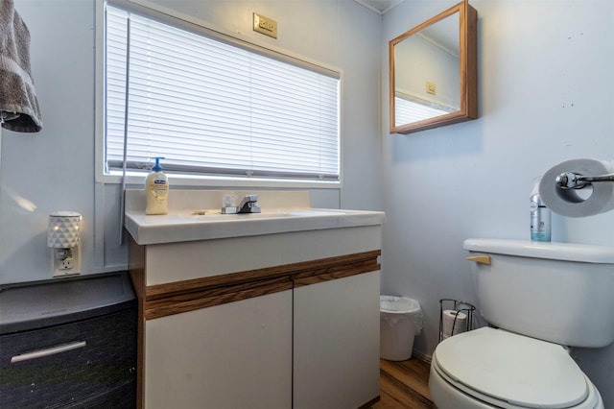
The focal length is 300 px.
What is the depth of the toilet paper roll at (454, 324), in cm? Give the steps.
Endpoints: (445, 309), (444, 338)
True size ≈ 14.2 cm
Size in pixels = √((445 − 444)² + (338 − 309)²) = 29 px
Depth = focal length × true size ÷ size in pixels = 300 × 14.2 ÷ 29 = 146.9 cm
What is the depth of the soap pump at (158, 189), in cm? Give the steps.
Endpoints: (156, 157), (156, 215)
True size ≈ 21.4 cm
Size in pixels = 215 − 157 = 58 px
Depth = focal length × true size ÷ size in pixels = 300 × 21.4 ÷ 58 = 110.7 cm
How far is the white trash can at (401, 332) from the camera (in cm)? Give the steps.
Endpoints: (401, 296), (401, 361)
True size ≈ 36.1 cm
Size in pixels = 361 − 296 = 65 px
Depth = focal length × true size ÷ size in pixels = 300 × 36.1 ÷ 65 = 166.6 cm
